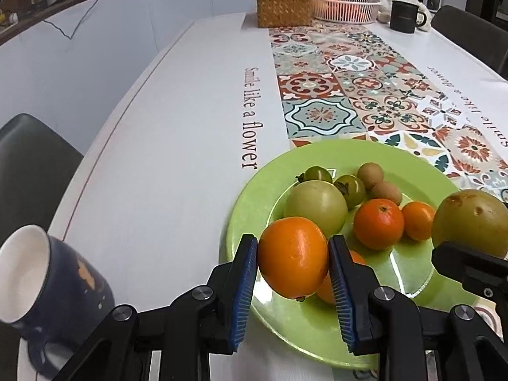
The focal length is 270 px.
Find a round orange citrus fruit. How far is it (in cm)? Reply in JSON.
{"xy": [291, 257], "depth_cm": 10.5}
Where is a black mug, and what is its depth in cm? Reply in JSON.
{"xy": [405, 13], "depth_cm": 66.6}
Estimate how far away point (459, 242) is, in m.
0.12
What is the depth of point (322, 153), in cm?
27.1
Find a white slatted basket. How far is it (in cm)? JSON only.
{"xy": [334, 7], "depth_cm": 70.3}
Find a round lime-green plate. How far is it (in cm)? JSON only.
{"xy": [306, 325], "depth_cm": 15.8}
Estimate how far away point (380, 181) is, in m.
0.23
